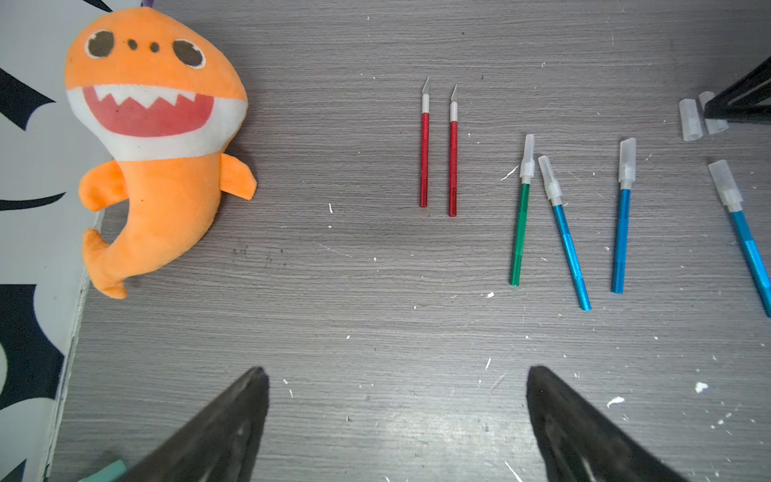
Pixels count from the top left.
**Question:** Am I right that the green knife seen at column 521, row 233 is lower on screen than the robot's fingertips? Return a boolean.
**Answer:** false

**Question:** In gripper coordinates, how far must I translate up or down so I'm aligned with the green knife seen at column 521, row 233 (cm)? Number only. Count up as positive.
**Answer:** -3.0

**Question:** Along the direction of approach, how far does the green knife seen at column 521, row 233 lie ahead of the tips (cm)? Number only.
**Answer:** 16.8

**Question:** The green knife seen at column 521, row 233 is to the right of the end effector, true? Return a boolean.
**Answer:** true

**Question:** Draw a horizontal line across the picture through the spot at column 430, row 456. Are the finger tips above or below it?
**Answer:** above

